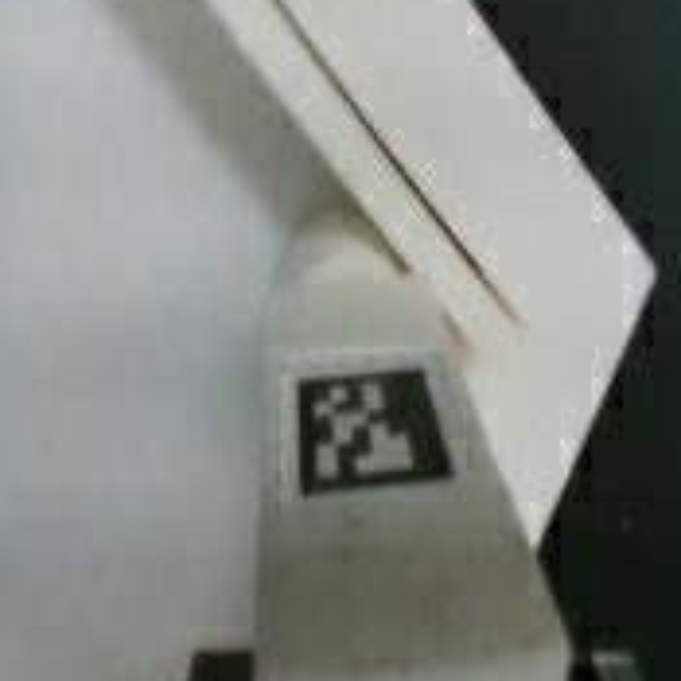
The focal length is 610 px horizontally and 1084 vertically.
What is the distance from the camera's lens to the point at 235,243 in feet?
0.481

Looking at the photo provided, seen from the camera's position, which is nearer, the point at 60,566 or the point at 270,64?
the point at 270,64

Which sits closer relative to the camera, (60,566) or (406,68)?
(406,68)

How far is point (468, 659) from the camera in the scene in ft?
0.206

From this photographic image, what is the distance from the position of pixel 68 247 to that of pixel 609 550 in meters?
0.147

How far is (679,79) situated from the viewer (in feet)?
0.494

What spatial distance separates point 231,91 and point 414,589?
9.3 centimetres

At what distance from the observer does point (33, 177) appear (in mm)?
140

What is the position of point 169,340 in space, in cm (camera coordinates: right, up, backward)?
(-4.1, 0.0, -14.9)

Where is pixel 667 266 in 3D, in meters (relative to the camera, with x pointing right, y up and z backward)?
(0.084, 0.011, -0.158)

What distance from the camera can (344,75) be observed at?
115mm

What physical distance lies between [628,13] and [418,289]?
6.9 cm

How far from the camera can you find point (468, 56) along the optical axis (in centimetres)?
11.6

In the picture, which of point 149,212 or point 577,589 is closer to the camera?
point 149,212

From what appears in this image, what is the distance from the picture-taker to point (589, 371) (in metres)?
0.129

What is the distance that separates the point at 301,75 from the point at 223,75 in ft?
0.107

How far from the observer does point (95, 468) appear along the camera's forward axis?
0.152m

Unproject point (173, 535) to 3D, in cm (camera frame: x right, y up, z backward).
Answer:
(-4.3, -2.8, -15.7)

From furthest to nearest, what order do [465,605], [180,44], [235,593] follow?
[235,593] → [180,44] → [465,605]

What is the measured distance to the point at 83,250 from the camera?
14.4 centimetres

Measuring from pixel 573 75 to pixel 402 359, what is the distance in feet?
0.260

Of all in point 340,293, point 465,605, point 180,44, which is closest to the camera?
point 465,605

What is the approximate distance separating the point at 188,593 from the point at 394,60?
94 mm
